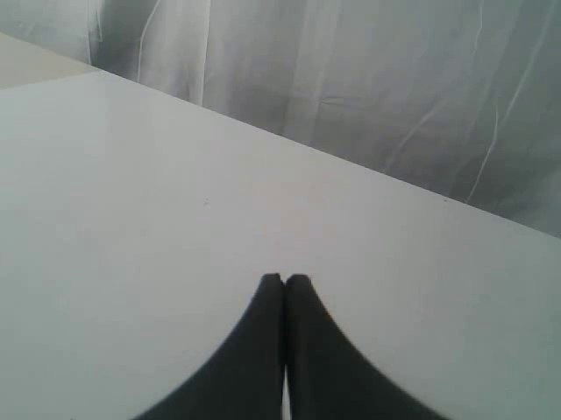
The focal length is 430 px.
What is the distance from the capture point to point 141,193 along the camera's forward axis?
1.605 ft

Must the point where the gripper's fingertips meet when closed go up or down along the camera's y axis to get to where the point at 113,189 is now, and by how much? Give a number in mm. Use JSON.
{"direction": "up", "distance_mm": 33}

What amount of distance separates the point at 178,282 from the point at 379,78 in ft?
1.677

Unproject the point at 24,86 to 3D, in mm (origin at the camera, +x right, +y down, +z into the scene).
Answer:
(-399, -164, 683)

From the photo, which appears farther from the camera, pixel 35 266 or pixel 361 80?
pixel 361 80

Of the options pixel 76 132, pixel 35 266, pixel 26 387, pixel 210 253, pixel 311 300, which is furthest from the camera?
pixel 76 132

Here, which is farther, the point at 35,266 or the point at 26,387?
the point at 35,266

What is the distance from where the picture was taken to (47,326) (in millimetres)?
306

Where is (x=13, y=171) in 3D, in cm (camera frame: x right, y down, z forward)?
(-28.4, -2.1, 46.8)

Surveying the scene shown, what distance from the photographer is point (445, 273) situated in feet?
1.659

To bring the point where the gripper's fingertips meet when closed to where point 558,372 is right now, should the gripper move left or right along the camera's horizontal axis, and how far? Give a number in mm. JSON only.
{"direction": "right", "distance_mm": 259}

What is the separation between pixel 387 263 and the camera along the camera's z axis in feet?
1.608

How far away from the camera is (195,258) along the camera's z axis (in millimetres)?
411

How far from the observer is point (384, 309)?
0.417 m

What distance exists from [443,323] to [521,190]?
40.1 cm

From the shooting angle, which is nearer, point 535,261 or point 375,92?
point 535,261

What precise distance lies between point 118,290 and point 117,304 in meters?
0.016

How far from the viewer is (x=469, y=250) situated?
1.882 ft

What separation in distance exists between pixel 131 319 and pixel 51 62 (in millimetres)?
656

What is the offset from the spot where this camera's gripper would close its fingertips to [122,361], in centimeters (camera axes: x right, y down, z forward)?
(-10.8, 8.5, 17.7)

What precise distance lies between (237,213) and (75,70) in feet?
1.666

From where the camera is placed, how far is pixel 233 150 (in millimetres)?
671

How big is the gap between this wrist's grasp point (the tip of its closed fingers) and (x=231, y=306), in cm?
26.0

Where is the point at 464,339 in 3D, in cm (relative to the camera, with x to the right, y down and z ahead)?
(17.4, 14.0, 40.9)

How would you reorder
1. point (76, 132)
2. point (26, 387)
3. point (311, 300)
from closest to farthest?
point (311, 300), point (26, 387), point (76, 132)

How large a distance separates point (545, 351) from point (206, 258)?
343 millimetres

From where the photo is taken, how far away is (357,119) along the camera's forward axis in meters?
0.772
